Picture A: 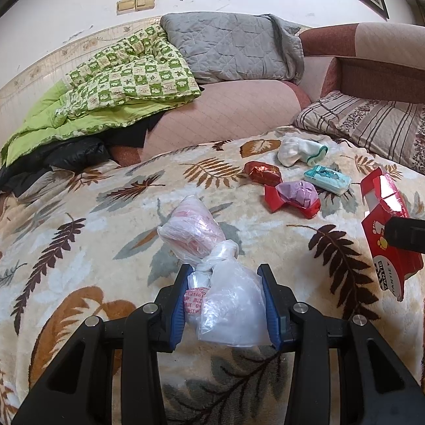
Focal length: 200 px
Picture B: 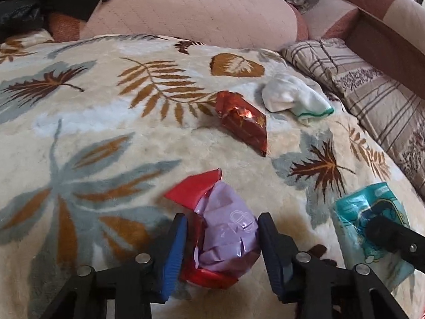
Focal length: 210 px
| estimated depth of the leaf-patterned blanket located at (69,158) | 4.9 in |
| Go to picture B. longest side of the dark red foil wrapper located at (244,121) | 2.8 in |
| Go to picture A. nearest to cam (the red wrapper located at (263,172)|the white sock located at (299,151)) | the red wrapper |
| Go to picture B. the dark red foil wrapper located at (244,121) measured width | 1.4 in |
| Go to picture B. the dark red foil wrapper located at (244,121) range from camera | 7.7 in |
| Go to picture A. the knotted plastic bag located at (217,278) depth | 3.7 in |
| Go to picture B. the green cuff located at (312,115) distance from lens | 10.4 in |
